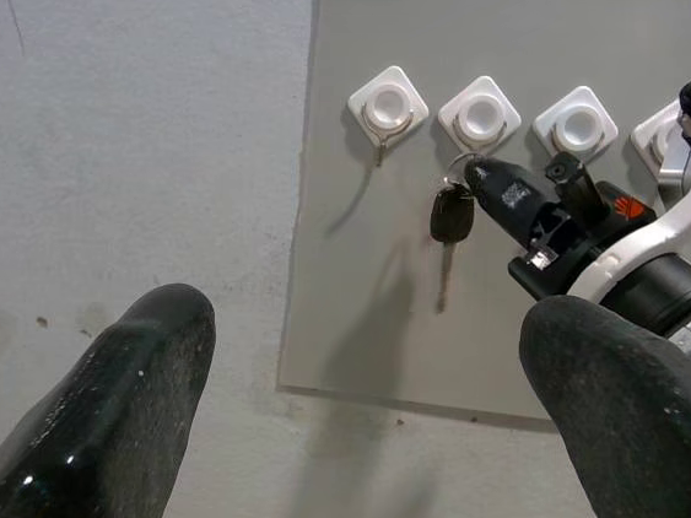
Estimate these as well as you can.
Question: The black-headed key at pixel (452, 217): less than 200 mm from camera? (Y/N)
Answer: N.

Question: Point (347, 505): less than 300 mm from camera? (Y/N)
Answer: N.

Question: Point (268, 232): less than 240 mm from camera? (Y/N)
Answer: N.

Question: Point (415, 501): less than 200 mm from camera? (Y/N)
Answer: N.

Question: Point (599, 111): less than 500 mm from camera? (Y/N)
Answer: Y.

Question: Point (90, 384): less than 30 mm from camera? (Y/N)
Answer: N.

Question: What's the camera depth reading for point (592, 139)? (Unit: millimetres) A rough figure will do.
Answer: 316 mm.

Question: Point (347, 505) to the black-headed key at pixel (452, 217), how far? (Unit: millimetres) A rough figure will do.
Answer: 232 mm.

